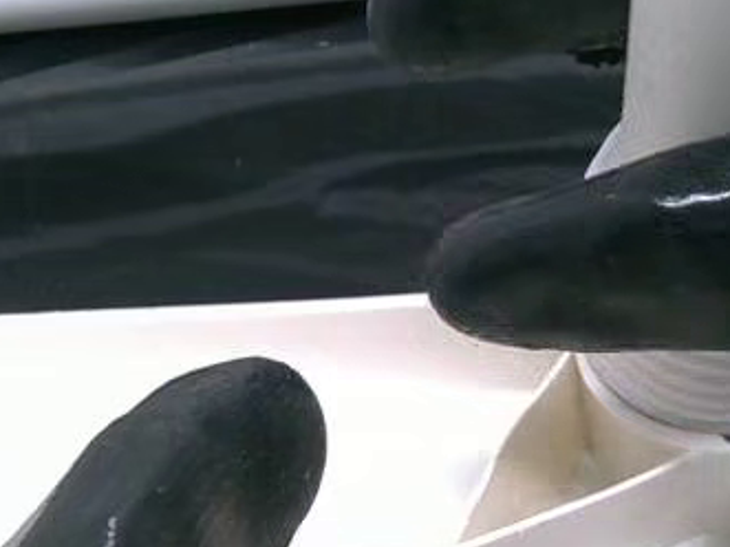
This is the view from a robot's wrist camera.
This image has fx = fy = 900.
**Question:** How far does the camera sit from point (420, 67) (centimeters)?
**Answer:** approx. 14.7 cm

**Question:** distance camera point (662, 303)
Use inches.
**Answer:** approx. 3.5 in

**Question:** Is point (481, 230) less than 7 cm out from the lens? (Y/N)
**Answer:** N

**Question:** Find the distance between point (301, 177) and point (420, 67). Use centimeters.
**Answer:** approx. 10.8 cm

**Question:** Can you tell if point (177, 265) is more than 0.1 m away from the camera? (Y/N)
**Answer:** Y

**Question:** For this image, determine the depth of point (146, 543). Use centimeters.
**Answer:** approx. 6.5 cm

